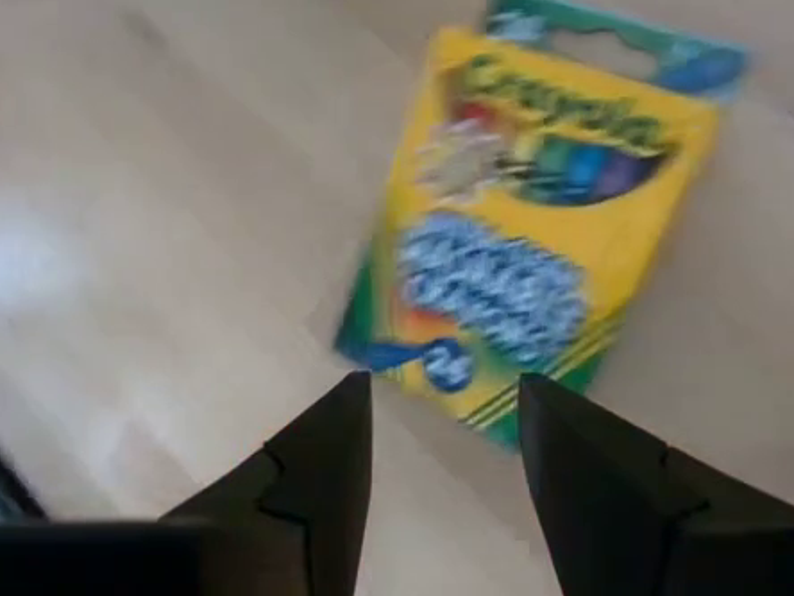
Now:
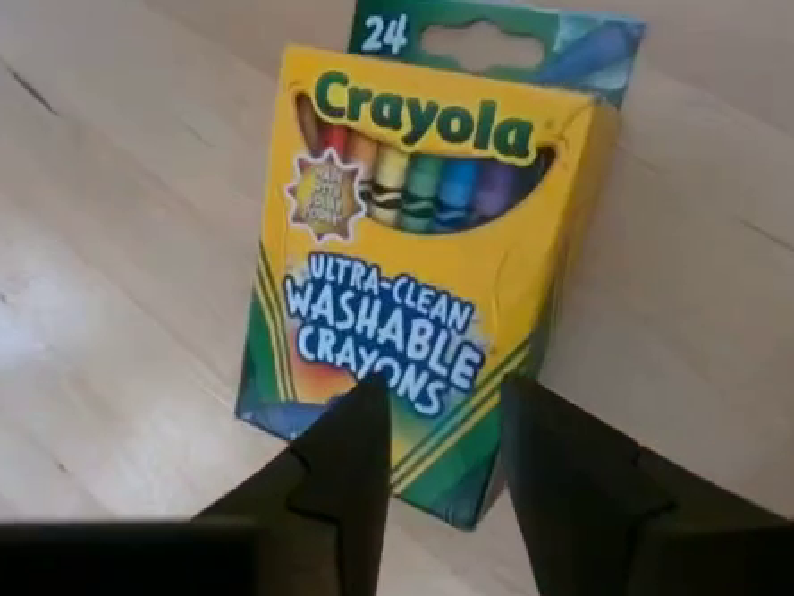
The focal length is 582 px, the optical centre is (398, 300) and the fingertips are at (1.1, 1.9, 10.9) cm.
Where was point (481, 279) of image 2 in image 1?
[593, 248]
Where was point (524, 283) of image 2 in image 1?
[629, 256]
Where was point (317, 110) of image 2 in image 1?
[466, 85]
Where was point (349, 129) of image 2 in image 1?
[494, 106]
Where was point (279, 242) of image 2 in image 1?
[404, 198]
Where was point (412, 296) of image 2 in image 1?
[527, 256]
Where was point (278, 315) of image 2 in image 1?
[390, 263]
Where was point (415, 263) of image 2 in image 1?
[534, 229]
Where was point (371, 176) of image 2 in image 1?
[506, 148]
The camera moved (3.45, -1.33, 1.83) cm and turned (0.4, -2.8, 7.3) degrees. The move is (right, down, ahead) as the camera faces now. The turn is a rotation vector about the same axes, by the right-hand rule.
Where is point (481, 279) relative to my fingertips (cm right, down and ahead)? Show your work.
Same point in image 1: (593, 248)
Lens distortion: small
Corrected for the turn = (593, 248) rotated by (-0.4, 2.8, -7.3) degrees = (617, 225)
Disparity in x = 617 - 481 = 136 px
Pixels from centre = 617 - 398 = 219 px
Depth = (focal length * move right - pixels from centre * move ahead) / disparity = (582 * 3.45 - 219 * 1.83) / 136 = (2007.9 - 400.77) / 136 = 1607.13 / 136 = 11.8 cm
Right of the camera = (x - centre x) * depth / focal length = (481 - 398) * 11.8 / 582 = 1.7 cm
Down from the camera = (y - centre y) * depth / focal length = (279 - 300) * 11.8 / 582 = -0.4 cm
From the fingertips = (right, down, depth) - fingertips = (1.7, -0.4, 11.8) - (1.1, 1.9, 10.9) = (0.6, -2.3, 0.9) cm
Is that point where the fingertips would close? no
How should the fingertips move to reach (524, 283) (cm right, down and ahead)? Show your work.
Same point in image 1: (629, 256)
Lens distortion: small
Corrected for the turn = (629, 256) rotated by (-0.4, 2.8, -7.3) degrees = (655, 228)
Disparity in x = 655 - 524 = 131 px
Pixels from centre = 655 - 398 = 257 px
Depth = (focal length * move right - pixels from centre * move ahead) / disparity = (582 * 3.45 - 257 * 1.83) / 131 = (2007.9 - 470.31) / 131 = 1537.59 / 131 = 11.7 cm
Right of the camera = (x - centre x) * depth / focal length = (524 - 398) * 11.7 / 582 = 2.5 cm
Down from the camera = (y - centre y) * depth / focal length = (283 - 300) * 11.7 / 582 = -0.3 cm
From the fingertips = (right, down, depth) - fingertips = (2.5, -0.3, 11.7) - (1.1, 1.9, 10.9) = (1.4, -2.2, 0.8) cm
Is that point where the fingertips would close? no
